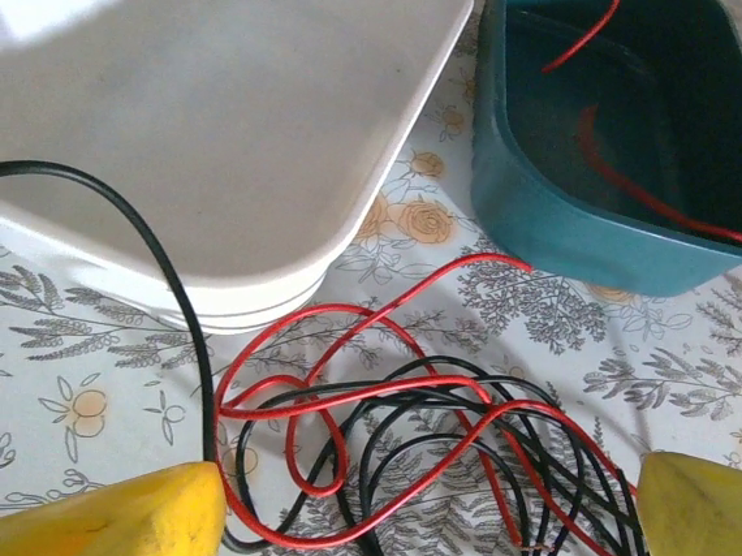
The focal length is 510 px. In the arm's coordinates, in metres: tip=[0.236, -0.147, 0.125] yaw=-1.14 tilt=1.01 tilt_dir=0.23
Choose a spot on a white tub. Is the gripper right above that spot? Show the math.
White tub: pixel (262, 141)
Where the gripper would land: (348, 529)
Error right in the picture ~ -0.053 m
Error up in the picture ~ 0.179 m
Picture right, in the arm's axes = (cos(yaw), sin(yaw)) = (cos(-1.14), sin(-1.14)) = (0.418, -0.909)
Picture up, in the arm's axes = (-sin(yaw), cos(yaw)) = (0.909, 0.418)
Move = error right * picture right + error up * picture up = -0.053 * (0.418, -0.909) + 0.179 * (0.909, 0.418) = (0.141, 0.123) m
Target = tip + move = (0.236, -0.147) + (0.141, 0.123) = (0.377, -0.024) m
Distance to move = sqrt(0.141**2 + 0.123**2) = 0.187 m
Lined up (within 0.02 m)? 0.187 >= 0.02, so no
